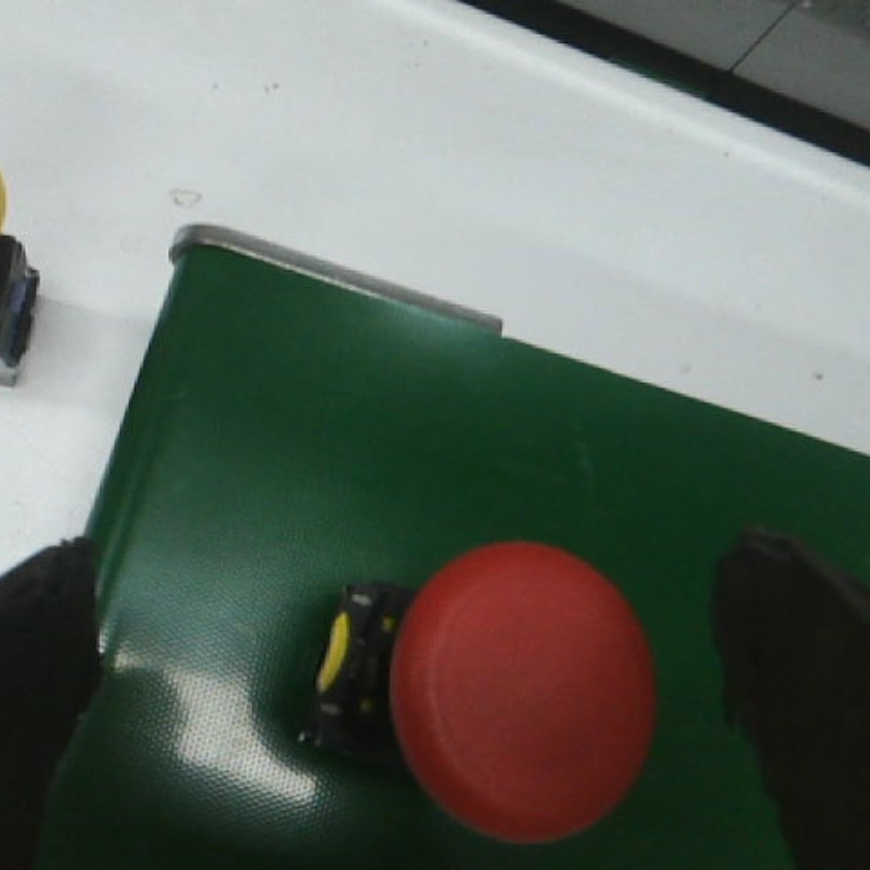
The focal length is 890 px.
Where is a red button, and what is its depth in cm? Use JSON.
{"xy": [521, 680], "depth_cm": 12.7}
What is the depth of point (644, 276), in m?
0.325
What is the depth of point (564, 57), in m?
0.348
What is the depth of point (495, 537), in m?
0.203
